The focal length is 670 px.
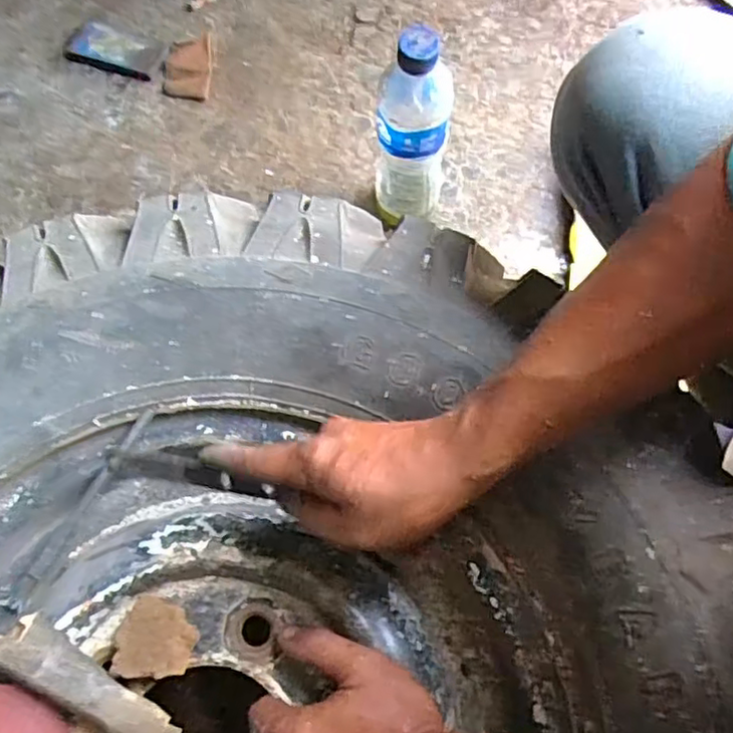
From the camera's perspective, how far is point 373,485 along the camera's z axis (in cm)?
35.3

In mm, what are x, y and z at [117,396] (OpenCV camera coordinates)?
(-167, 20, 449)

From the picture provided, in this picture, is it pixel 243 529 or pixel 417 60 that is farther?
pixel 417 60

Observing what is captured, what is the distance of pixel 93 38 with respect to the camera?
764mm

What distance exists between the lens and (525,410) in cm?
33.5

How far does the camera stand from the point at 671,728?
0.372 metres

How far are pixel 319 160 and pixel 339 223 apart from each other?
0.277 meters

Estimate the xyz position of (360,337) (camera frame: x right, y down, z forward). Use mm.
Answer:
(-4, -19, 448)

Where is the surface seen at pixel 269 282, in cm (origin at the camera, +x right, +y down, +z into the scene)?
(-6.6, -5.7, 45.8)

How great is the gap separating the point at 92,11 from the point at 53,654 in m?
0.708

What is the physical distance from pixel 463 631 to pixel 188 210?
0.354 meters

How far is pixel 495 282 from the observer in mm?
495

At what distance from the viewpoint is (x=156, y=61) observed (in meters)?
0.755

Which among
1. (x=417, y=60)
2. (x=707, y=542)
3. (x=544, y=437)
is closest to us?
(x=544, y=437)

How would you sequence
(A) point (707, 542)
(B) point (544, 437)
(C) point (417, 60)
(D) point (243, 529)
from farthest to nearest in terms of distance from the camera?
(C) point (417, 60), (D) point (243, 529), (A) point (707, 542), (B) point (544, 437)

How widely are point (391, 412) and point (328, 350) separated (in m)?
0.058

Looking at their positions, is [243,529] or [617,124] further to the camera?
[243,529]

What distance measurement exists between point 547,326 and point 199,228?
265 millimetres

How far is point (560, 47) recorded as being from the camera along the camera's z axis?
2.545ft

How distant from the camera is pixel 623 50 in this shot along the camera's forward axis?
348 millimetres

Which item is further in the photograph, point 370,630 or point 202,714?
point 202,714

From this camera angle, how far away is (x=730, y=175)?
0.303 meters

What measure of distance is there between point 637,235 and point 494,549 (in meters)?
0.213
